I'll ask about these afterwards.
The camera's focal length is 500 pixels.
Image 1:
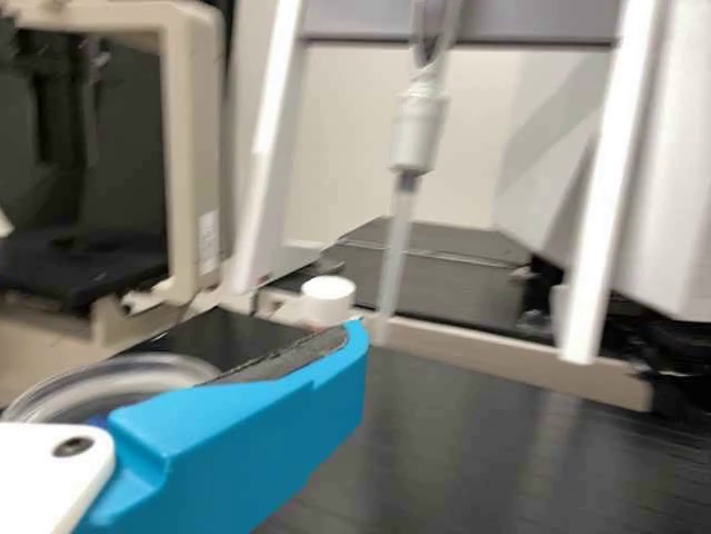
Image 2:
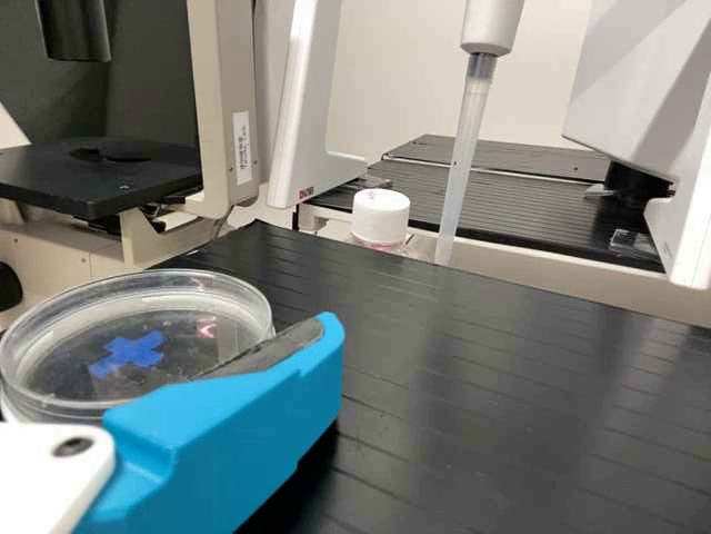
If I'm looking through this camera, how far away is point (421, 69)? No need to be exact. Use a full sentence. In camera coordinates, point (421, 69) has a depth of 110 centimeters.
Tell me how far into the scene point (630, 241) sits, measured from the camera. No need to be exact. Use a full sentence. Point (630, 241) is at a depth of 38 centimeters.
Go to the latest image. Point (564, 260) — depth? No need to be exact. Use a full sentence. The range from the camera to point (564, 260) is 37 centimeters.
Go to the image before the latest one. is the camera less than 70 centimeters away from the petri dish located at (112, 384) Yes
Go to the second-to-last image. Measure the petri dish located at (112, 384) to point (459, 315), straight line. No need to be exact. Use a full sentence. The distance separating the petri dish located at (112, 384) and point (459, 315) is roughly 29 centimeters.
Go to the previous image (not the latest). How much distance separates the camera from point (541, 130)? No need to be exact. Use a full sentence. Looking through the camera, point (541, 130) is about 53 centimeters away.
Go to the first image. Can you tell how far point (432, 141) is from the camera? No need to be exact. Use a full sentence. Point (432, 141) is at a depth of 38 centimeters.
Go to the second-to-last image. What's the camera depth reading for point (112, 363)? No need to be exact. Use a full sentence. Point (112, 363) lies at roughly 31 centimeters from the camera.
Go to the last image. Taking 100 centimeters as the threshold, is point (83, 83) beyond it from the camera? No
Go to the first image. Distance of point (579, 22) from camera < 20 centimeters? No
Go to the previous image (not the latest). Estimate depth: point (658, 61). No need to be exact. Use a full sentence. Point (658, 61) appears at a camera distance of 36 centimeters.
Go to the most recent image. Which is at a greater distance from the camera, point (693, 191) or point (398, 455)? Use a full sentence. Checking point (693, 191) against point (398, 455), the farther from the camera turns out to be point (693, 191).
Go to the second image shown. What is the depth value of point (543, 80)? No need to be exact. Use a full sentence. From where the picture was taken, point (543, 80) is about 101 centimeters away.
